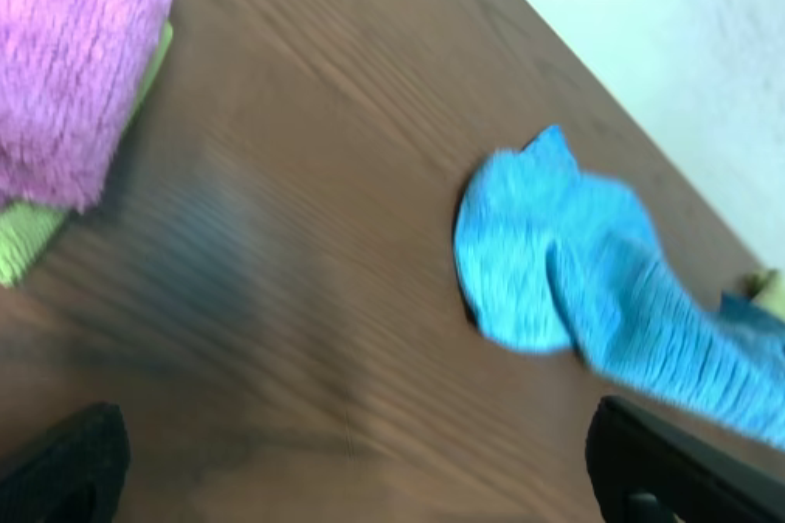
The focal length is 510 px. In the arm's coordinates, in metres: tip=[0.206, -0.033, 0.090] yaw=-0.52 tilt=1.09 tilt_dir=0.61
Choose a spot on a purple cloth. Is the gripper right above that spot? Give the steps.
Purple cloth: pixel (0, 50)
Where the gripper would land: (149, 454)
Offset right in the picture ≈ -0.074 m
Offset up in the picture ≈ 0.085 m
Picture right, in the arm's axes = (cos(yaw), sin(yaw)) = (cos(-0.52), sin(-0.52)) = (0.868, -0.497)
Picture up, in the arm's axes = (-sin(yaw), cos(yaw)) = (0.497, 0.868)
Move = offset right × picture right + offset up × picture up = -0.074 × (0.868, -0.497) + 0.085 × (0.497, 0.868) = (-0.022, 0.111) m
Goal = tip + move = (0.206, -0.033) + (-0.022, 0.111) = (0.184, 0.078) m
Length of the move = √((-0.022)² + 0.111²) = 0.113 m
Lined up (within 0.02 m)? 0.113 ≥ 0.02, so no
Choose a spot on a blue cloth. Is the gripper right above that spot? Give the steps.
Blue cloth: pixel (570, 283)
Where the gripper would land: (149, 454)
Offset right in the picture ≈ 0.243 m
Offset up in the picture ≈ 0.116 m
Picture right, in the arm's axes = (cos(yaw), sin(yaw)) = (cos(-0.52), sin(-0.52)) = (0.868, -0.497)
Picture up, in the arm's axes = (-sin(yaw), cos(yaw)) = (0.497, 0.868)
Move = offset right × picture right + offset up × picture up = 0.243 × (0.868, -0.497) + 0.116 × (0.497, 0.868) = (0.269, -0.020) m
Goal = tip + move = (0.206, -0.033) + (0.269, -0.020) = (0.475, -0.053) m
Length of the move = √(0.269² + (-0.020)²) = 0.270 m
Lined up (within 0.02 m)? 0.270 ≥ 0.02, so no
